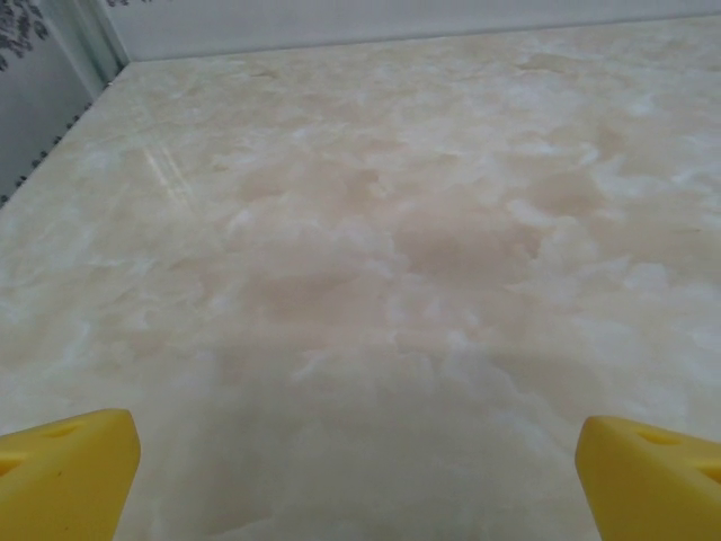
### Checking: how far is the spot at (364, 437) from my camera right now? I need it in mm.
165 mm

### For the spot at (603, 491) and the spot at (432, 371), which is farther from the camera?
the spot at (432, 371)

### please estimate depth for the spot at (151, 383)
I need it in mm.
191 mm

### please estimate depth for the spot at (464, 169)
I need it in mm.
255 mm

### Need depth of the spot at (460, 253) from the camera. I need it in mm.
216 mm

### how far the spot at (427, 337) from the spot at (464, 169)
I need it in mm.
114 mm

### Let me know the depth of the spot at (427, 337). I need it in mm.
189 mm

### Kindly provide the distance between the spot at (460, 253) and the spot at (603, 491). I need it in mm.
140 mm

